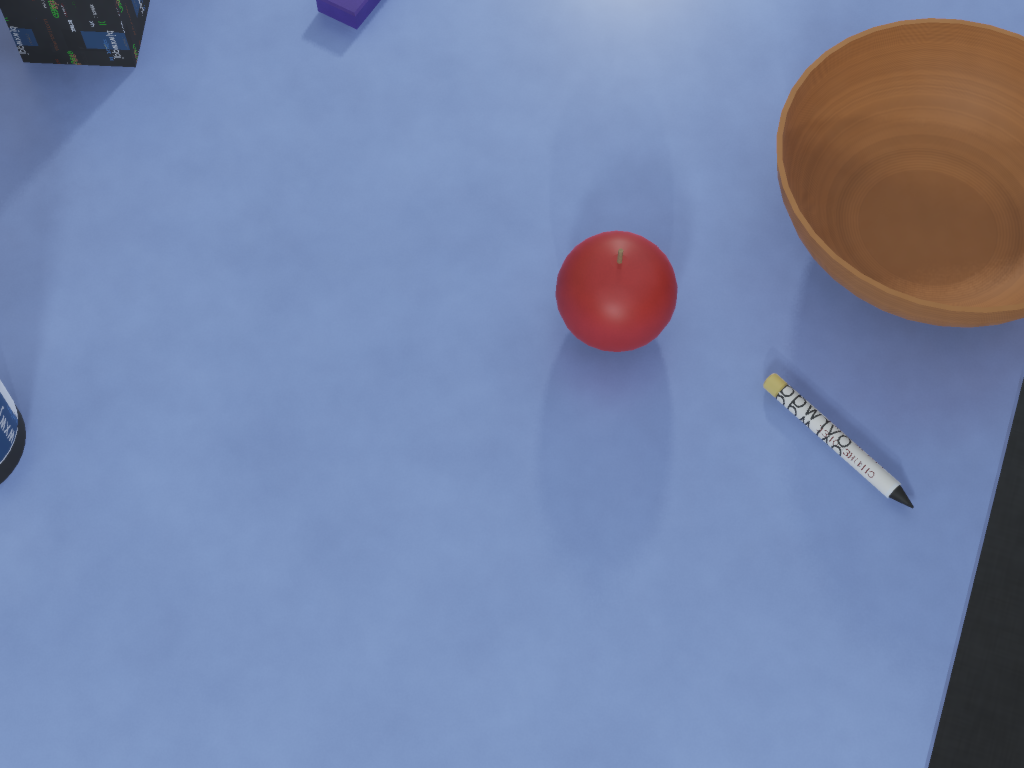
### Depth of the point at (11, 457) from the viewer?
31.1 inches.

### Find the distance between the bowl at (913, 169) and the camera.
34.5 inches.

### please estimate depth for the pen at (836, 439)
31.2 inches.

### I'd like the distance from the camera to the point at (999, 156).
34.2 inches.

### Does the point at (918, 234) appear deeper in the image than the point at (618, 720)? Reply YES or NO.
YES.

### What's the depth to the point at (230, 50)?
36.3 inches.

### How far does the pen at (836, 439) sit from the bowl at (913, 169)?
7.1 inches.

